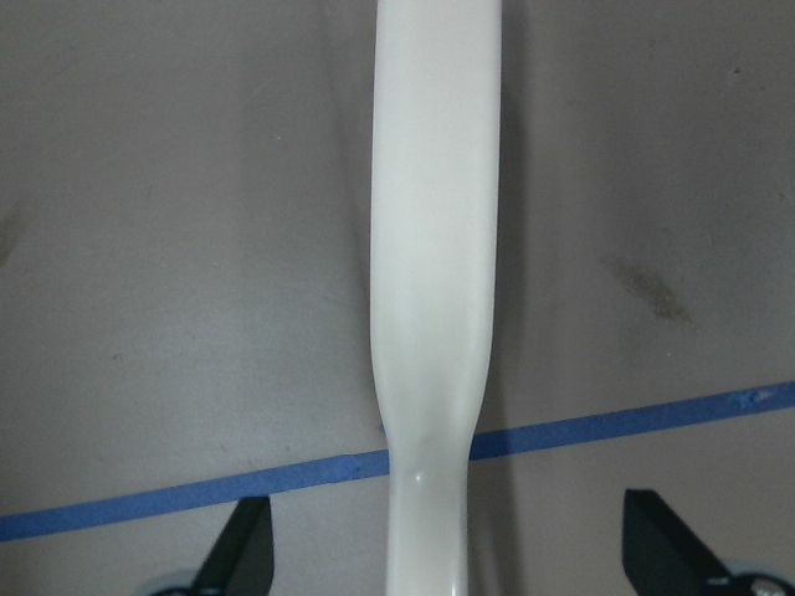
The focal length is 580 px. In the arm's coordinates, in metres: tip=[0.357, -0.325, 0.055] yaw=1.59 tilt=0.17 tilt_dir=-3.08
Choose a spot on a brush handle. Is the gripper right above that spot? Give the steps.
Brush handle: at (437, 46)
Spot straight below the gripper: (440, 495)
Error right in the image ≈ 0.003 m
Error up in the image ≈ 0.134 m
Image right, in the arm's axes = (cos(yaw), sin(yaw)) = (cos(1.59), sin(1.59)) = (-0.019, 1.000)
Image up, in the arm's axes = (-sin(yaw), cos(yaw)) = (-1.000, -0.019)
Move = error right * image right + error up * image up = 0.003 * (-0.019, 1.000) + 0.134 * (-1.000, -0.019) = (-0.134, 0.000) m
Target = tip + move = (0.357, -0.325) + (-0.134, 0.000) = (0.223, -0.325) m
Length of the move = sqrt((-0.134)^2 + 0.000^2) = 0.134 m
Lined up (within 0.02 m)? 0.134 >= 0.02, so no
